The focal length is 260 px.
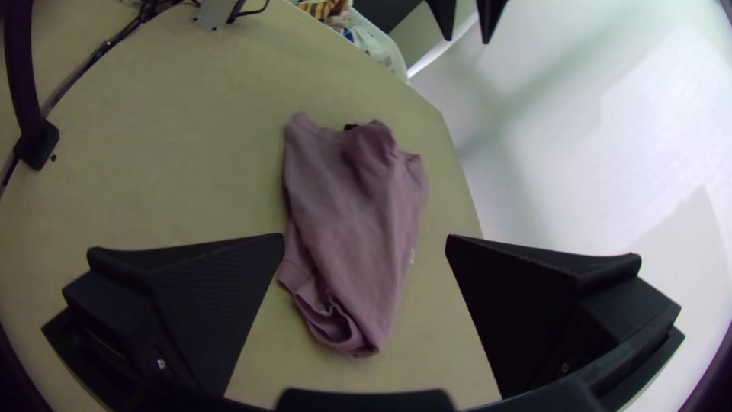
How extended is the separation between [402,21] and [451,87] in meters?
0.81

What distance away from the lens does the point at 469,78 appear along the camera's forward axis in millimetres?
878

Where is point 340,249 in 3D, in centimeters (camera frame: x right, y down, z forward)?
(-2.4, 6.7, 22.9)

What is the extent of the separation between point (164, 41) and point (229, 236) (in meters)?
0.28

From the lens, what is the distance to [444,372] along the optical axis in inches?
10.41

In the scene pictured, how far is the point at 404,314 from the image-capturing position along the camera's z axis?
28.3 cm

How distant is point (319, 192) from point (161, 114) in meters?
0.19

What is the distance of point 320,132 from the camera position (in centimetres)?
35.0

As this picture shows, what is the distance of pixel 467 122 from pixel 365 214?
2.302ft

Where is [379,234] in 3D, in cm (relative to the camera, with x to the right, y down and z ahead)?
(1.3, 5.9, 25.7)

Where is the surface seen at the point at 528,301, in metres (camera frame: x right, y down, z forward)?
(0.042, 0.033, 0.053)

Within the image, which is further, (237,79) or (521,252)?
(237,79)

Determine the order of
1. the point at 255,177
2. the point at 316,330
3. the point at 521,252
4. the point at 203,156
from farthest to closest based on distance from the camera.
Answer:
the point at 255,177 → the point at 203,156 → the point at 316,330 → the point at 521,252

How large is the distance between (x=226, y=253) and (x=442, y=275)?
0.37m

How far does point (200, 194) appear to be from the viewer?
200 millimetres

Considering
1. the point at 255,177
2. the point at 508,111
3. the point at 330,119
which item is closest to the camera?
the point at 255,177

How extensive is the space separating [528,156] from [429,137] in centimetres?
28.7

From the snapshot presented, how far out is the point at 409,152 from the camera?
51.6 cm

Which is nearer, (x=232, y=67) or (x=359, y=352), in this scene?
(x=359, y=352)

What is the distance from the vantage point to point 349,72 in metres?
0.53

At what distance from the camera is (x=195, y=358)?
1.75 inches

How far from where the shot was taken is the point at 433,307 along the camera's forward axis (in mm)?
323

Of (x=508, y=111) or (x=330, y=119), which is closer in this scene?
(x=330, y=119)
